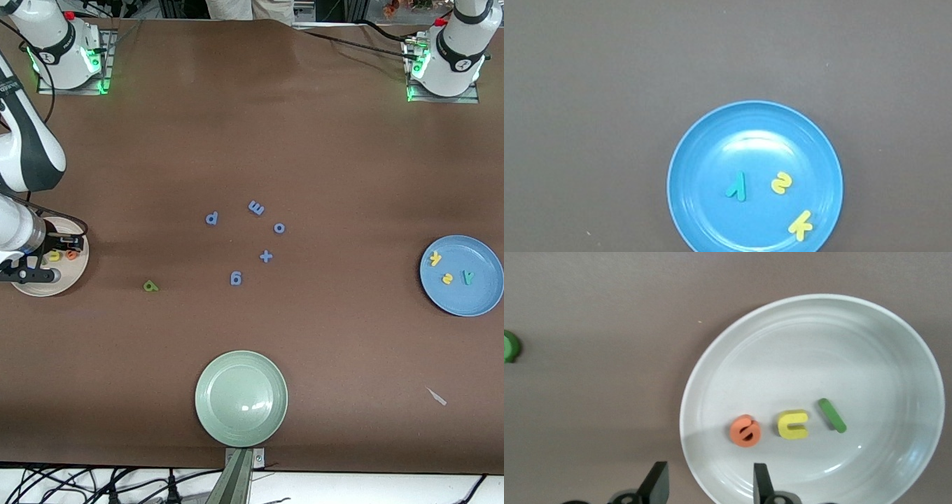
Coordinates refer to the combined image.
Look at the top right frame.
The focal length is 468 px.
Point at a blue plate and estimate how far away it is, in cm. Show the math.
Location: (702, 224)
Edges: (667, 187), (843, 187)
Span in pixels = 843 - 667 = 176 px
Actual span ≈ 19.8 cm
Depth = focal length · actual span / span in pixels = 468 · 19.8 / 176 = 52.6 cm
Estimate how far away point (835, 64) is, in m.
0.543
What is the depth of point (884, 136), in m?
0.550
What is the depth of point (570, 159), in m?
0.548
